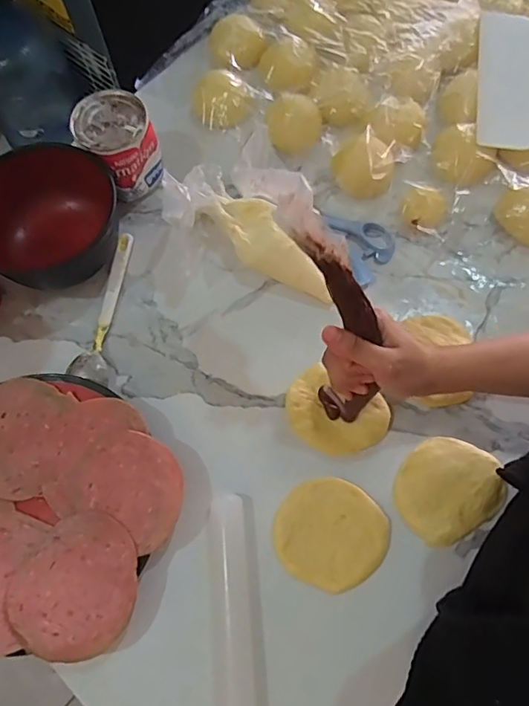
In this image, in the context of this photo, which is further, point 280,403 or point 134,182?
point 134,182

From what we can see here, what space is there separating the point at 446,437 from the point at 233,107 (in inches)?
16.10

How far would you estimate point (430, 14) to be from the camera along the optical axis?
1.920 feet

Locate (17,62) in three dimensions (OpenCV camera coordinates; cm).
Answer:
(-64.7, -76.2, 135.5)

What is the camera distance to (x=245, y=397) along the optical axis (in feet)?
1.572

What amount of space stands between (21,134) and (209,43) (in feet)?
3.685

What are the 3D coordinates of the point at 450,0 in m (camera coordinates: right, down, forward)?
(0.217, -0.410, 0.602)

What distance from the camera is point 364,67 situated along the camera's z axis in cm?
55.2

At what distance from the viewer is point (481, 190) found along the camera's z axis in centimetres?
52.9

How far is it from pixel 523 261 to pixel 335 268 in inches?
10.72

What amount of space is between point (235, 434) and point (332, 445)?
0.287ft

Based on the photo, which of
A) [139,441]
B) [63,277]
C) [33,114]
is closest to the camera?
[139,441]

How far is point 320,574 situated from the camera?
417 millimetres

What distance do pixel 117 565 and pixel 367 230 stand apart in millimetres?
387

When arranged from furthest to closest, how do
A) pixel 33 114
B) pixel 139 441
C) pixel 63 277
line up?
pixel 33 114 → pixel 63 277 → pixel 139 441

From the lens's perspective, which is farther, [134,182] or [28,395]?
[134,182]

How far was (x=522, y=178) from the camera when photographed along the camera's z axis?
1.680 feet

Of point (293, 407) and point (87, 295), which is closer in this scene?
point (293, 407)

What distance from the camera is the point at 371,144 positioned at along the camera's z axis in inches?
20.24

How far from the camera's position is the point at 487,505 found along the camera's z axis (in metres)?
0.433

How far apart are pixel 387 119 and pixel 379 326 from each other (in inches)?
10.96

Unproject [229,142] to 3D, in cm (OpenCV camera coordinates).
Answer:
(-3.9, -23.4, 57.4)

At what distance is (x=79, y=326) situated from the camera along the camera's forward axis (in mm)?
511
